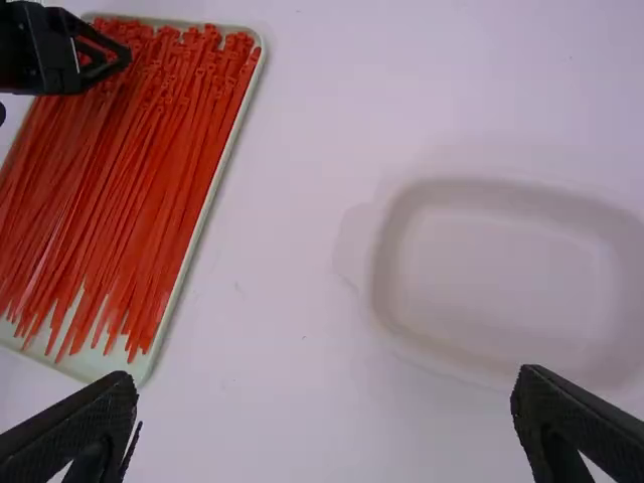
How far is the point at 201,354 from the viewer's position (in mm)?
339

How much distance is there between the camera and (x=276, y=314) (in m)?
0.33

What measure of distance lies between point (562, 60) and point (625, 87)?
0.05m

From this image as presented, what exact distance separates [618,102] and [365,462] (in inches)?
13.59

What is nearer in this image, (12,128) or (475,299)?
(475,299)

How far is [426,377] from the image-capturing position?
11.65 inches

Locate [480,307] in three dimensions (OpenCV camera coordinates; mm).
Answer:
(118, 46, 297)

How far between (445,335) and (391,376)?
5.1 cm

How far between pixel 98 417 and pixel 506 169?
0.33 m

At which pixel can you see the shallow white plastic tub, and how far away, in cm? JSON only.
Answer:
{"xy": [503, 192], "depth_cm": 29.5}

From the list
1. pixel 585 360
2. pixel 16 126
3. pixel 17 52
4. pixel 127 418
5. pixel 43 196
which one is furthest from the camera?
pixel 16 126

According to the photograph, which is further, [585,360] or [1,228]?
[1,228]

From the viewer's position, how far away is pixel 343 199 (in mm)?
345

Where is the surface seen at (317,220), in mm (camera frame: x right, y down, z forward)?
(-5, -22, 346)

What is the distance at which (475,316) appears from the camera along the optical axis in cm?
29.6

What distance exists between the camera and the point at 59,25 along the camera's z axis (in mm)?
312

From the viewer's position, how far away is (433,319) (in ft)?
0.99

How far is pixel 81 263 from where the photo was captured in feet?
1.25
